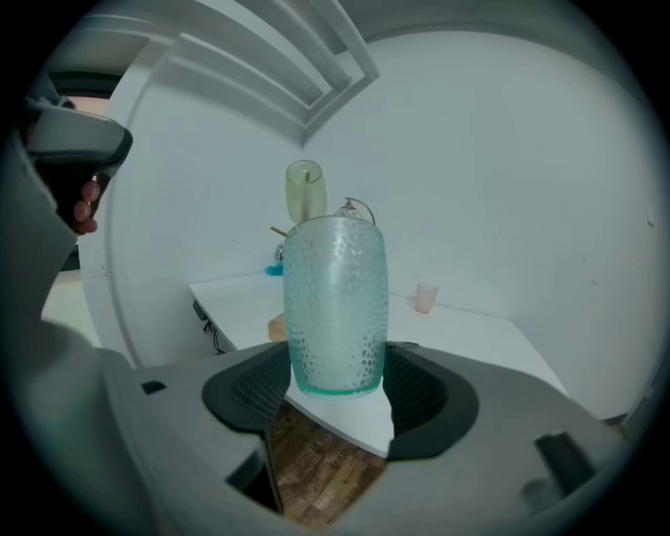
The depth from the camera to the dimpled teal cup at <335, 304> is 7.8 centimeters.
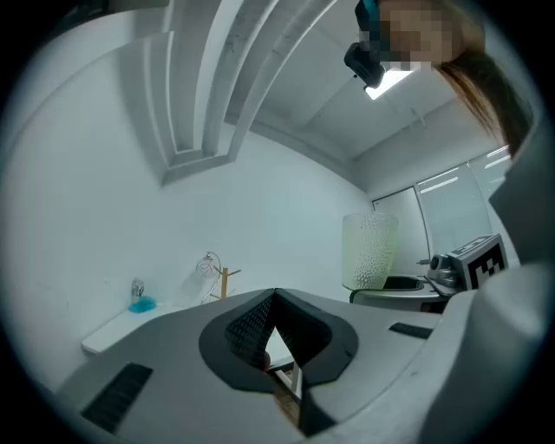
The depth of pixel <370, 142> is 218.3 centimeters.
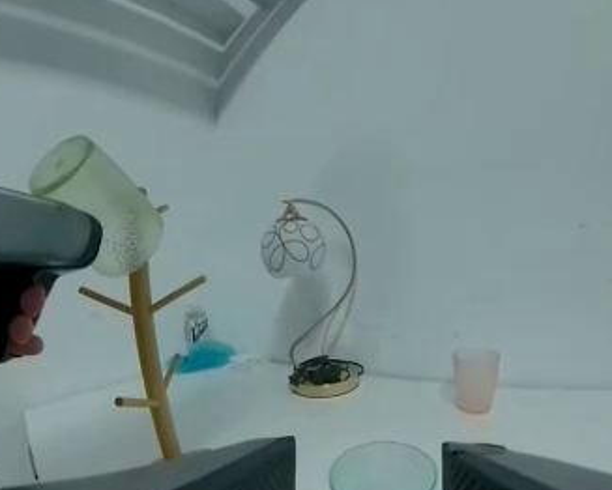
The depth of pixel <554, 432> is 23.4 centimeters.
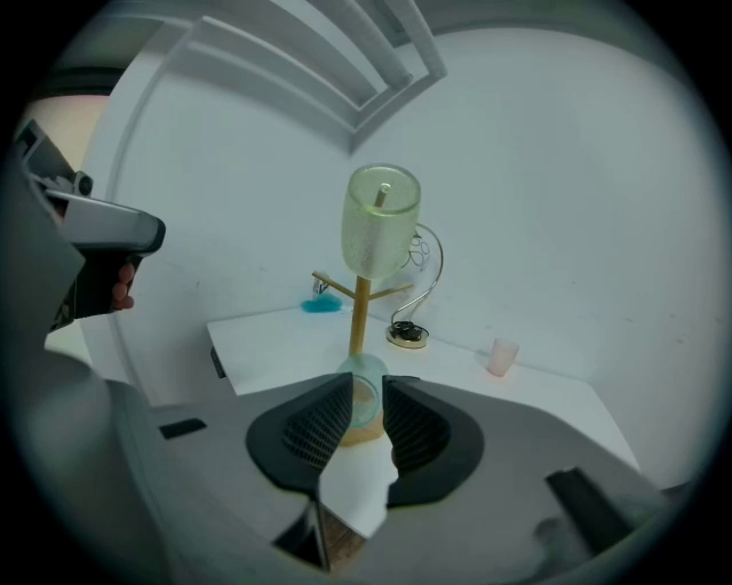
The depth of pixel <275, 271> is 65.4 centimeters.
